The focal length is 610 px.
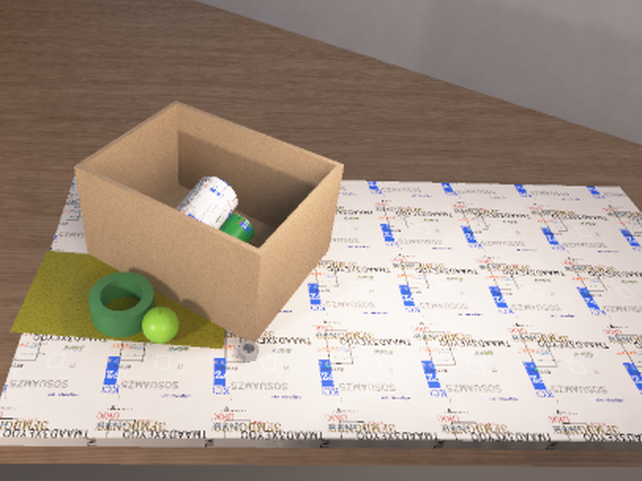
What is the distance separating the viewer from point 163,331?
1.028 m

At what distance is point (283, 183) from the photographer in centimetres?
124.0

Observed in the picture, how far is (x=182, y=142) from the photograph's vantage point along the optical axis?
1.309 m

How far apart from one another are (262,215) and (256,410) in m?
0.460

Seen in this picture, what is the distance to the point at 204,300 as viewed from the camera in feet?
3.573

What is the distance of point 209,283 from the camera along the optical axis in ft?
3.454

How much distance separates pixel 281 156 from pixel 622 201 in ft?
2.869

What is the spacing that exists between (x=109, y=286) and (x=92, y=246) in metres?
0.129

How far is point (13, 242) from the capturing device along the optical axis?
207.3 centimetres

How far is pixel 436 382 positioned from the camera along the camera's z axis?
1.093 metres

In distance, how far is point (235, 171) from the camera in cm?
128.2

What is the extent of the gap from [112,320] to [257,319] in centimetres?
25.1

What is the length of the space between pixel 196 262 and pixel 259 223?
314 millimetres

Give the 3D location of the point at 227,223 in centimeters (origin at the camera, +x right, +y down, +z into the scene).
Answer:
(-18.4, -3.3, 116.4)

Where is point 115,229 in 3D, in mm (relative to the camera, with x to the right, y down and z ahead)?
(-385, -19, 1099)

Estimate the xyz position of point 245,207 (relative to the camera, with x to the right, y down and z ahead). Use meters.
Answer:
(-0.172, -0.073, 1.332)

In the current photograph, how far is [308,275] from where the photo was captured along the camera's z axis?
4.057 ft
